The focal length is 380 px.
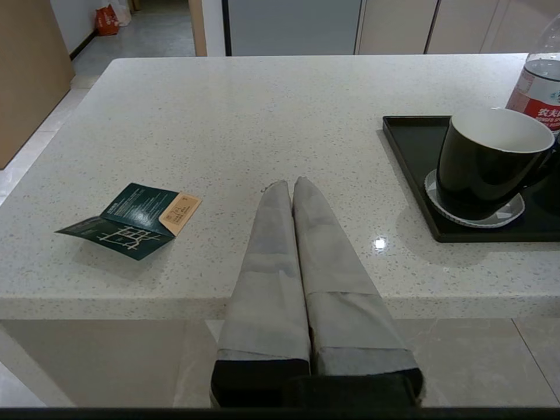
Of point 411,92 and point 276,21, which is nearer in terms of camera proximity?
point 411,92

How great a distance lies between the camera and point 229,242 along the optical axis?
0.39 meters

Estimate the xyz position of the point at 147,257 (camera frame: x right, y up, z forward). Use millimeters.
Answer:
(-133, -48, 374)

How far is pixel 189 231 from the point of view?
0.40 m

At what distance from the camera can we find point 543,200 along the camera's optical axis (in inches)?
17.74

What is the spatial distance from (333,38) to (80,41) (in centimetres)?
253.0

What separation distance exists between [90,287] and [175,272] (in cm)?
8.0

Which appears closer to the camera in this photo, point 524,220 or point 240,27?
point 524,220

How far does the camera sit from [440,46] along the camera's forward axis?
1.99m

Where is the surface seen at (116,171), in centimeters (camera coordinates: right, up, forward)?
(-21.0, 5.0, 47.8)

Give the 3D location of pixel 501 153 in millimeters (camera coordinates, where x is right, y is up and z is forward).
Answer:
(196, 50, 349)

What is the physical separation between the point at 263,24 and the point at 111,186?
1.65 m

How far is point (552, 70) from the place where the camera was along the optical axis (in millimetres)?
415

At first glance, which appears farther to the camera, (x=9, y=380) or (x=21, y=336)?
(x=9, y=380)

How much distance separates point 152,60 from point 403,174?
22.52 inches

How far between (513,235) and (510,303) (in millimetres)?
75

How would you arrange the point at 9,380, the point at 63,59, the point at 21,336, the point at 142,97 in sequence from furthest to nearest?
1. the point at 63,59
2. the point at 9,380
3. the point at 142,97
4. the point at 21,336

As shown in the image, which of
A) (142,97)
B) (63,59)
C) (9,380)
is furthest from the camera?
(63,59)

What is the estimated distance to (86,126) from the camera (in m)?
0.56

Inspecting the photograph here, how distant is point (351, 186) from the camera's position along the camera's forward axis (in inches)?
18.50

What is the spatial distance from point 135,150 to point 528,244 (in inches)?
19.06

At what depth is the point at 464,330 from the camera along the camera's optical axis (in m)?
1.26

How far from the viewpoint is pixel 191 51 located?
3.41m
